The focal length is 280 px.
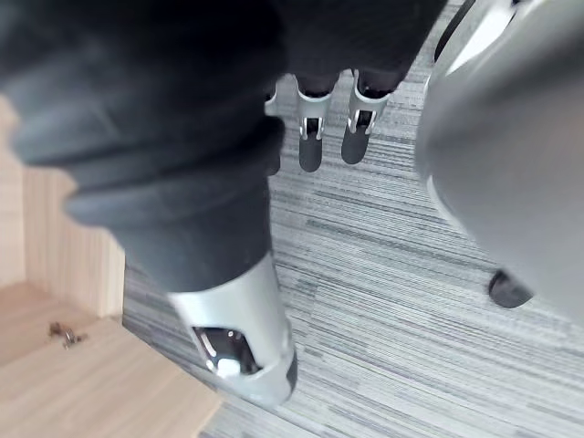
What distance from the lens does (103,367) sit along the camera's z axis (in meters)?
0.697

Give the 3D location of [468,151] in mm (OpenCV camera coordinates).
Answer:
(88, -38, 131)

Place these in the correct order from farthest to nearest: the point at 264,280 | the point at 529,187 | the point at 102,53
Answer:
the point at 529,187
the point at 264,280
the point at 102,53

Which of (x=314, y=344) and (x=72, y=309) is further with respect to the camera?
(x=72, y=309)

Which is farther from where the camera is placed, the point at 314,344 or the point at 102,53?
the point at 314,344

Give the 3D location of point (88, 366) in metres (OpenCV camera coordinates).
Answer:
(-0.482, 0.336, 0.683)

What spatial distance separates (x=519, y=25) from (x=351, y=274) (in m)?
0.537

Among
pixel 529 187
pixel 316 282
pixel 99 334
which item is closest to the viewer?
pixel 529 187

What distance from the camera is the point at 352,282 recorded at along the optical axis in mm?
612

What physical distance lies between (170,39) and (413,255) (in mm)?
594

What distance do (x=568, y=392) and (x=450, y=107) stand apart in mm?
673

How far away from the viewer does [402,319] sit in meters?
0.585

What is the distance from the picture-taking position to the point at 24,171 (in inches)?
32.62

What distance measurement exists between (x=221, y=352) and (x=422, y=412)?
2.389ft

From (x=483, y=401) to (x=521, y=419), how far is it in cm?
7.3

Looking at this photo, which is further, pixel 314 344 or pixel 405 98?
pixel 314 344

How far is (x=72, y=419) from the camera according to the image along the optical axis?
0.564 m

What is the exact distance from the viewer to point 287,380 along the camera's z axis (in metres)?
0.075

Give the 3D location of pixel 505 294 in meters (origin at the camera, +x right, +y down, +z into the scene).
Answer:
(0.400, 0.114, 0.496)

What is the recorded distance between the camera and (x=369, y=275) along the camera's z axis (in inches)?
23.47

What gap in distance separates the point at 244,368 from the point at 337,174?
55.7 centimetres

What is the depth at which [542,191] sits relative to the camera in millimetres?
105

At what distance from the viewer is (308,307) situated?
26.03 inches
